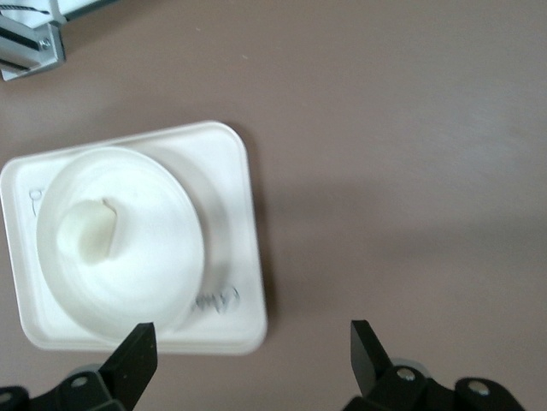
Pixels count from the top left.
The bun's position minus the fingertip position, in camera axes x right, y down, z forward, units of m: what is it?
Answer:
[-0.183, -0.034, 0.179]
